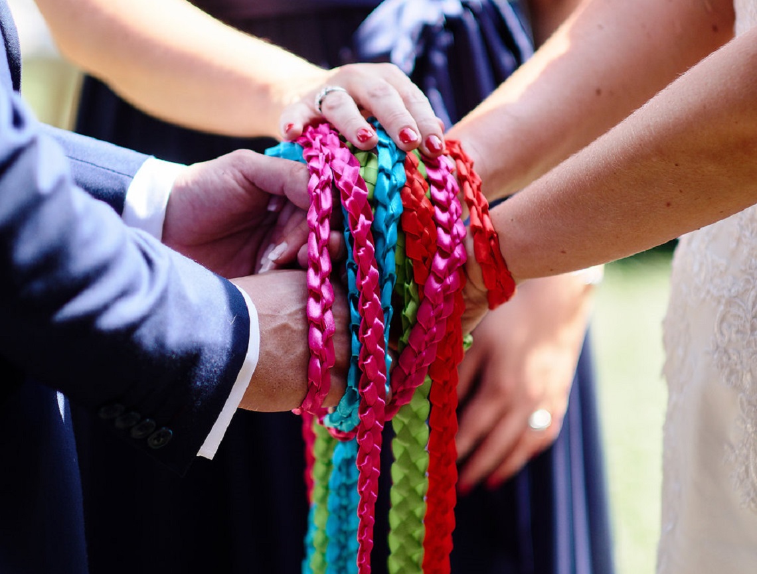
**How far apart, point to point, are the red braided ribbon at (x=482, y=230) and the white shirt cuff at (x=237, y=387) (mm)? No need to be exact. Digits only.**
191

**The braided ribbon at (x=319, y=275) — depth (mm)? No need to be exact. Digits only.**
700

